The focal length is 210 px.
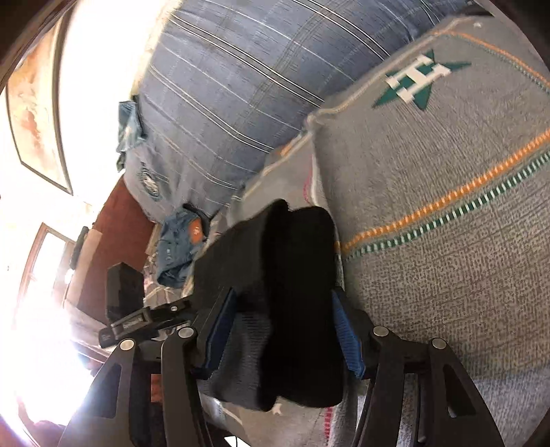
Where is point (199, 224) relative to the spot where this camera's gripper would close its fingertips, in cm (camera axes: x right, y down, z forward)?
(-25.8, -7.3, 51.1)

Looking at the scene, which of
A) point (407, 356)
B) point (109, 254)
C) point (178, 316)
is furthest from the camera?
point (109, 254)

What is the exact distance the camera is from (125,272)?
0.18 meters

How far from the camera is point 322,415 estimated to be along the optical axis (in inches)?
3.72

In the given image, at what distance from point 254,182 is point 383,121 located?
0.30 m

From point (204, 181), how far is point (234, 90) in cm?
26.9

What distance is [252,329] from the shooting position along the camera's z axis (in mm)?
106

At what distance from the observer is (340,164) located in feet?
0.55

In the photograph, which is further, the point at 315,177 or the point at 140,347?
the point at 315,177

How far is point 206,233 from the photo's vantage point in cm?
62.6

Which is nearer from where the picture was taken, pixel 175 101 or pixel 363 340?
pixel 363 340

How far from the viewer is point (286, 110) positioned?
35.2cm

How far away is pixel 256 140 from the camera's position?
420 millimetres

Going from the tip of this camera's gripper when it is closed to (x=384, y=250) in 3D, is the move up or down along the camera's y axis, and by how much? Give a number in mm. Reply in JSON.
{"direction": "up", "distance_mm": 28}

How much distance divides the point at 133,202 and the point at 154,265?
1.253 feet

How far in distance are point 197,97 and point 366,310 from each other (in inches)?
19.44

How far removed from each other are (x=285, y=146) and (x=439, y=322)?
1.203 feet

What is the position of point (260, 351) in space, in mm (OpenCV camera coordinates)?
(-10, 59, 97)

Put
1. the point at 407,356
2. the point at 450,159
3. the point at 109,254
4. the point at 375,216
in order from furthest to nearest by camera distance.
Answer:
the point at 109,254, the point at 375,216, the point at 450,159, the point at 407,356

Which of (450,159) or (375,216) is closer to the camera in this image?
(450,159)

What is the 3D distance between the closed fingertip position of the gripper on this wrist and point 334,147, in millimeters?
142

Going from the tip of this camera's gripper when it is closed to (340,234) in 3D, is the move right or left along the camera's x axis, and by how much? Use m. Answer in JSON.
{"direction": "right", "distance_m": 0.039}

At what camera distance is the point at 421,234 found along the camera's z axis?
0.09 metres

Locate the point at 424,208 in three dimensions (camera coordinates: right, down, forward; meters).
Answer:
(0.075, -0.014, 0.092)

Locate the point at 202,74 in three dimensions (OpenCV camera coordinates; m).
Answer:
(-0.163, -0.338, 0.329)

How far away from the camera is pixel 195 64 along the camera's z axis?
12.38 inches

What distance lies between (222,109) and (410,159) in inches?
15.86
